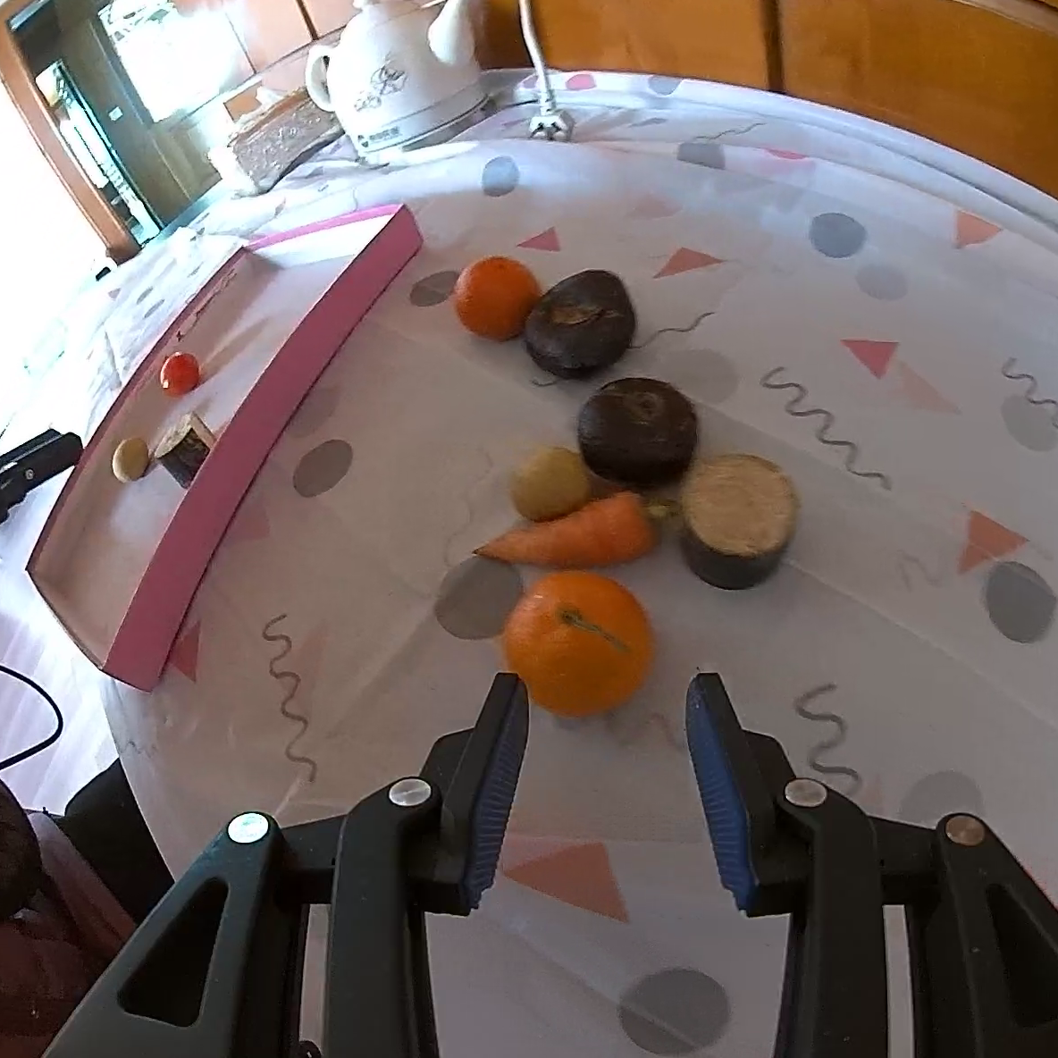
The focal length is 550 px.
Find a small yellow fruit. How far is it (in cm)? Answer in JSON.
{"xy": [550, 484], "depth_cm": 17.7}
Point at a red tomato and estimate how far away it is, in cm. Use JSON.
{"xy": [178, 371], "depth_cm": 26.4}
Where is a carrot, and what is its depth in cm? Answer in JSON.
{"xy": [615, 528], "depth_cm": 16.8}
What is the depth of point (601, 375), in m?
0.218
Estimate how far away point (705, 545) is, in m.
0.153
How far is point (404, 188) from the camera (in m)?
0.338
